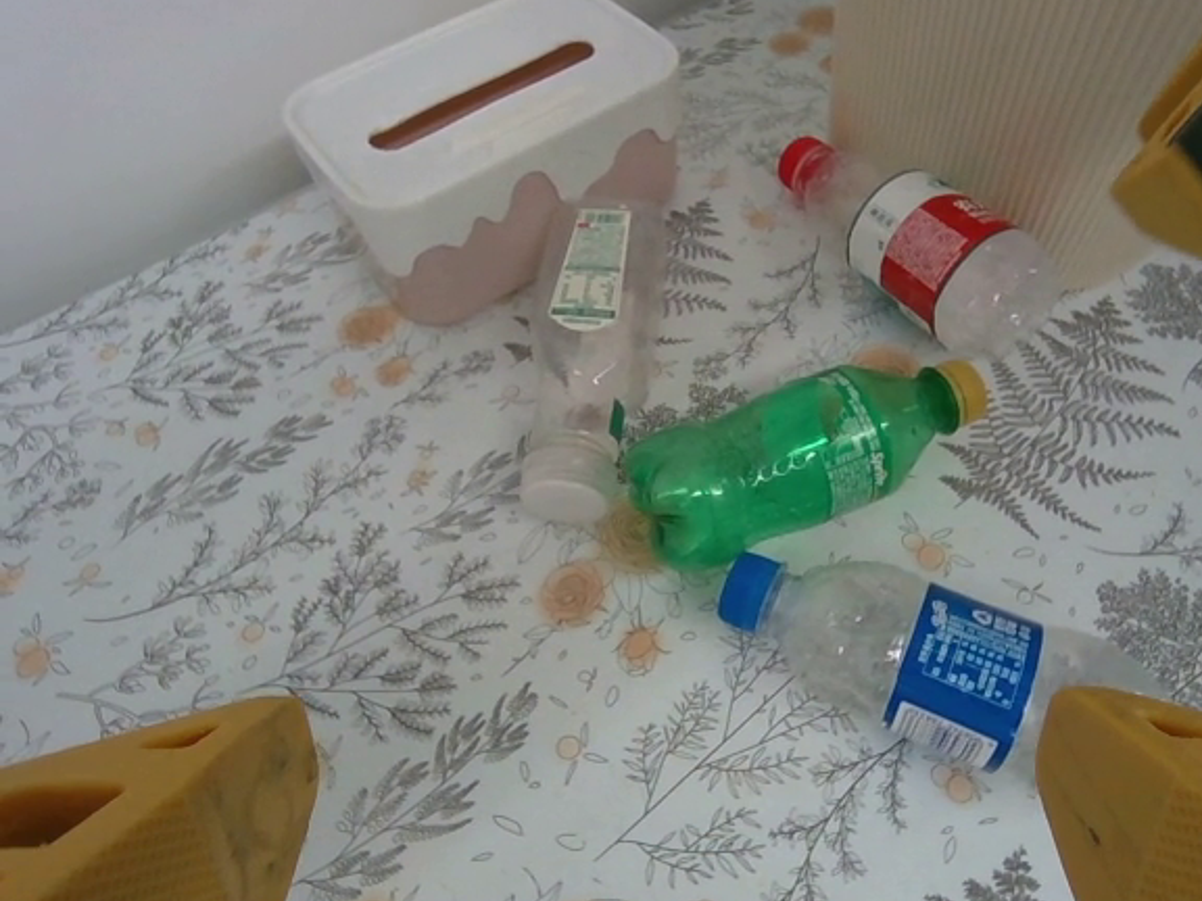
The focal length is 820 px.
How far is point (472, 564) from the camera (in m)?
0.370
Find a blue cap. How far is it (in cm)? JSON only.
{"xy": [754, 578], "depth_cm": 31.8}
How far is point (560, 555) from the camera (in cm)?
37.0
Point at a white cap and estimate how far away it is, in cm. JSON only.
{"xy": [568, 478], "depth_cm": 34.6}
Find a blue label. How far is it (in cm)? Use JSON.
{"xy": [971, 658], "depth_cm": 28.0}
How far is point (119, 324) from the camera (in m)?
0.460
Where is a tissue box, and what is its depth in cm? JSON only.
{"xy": [451, 136], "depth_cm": 40.2}
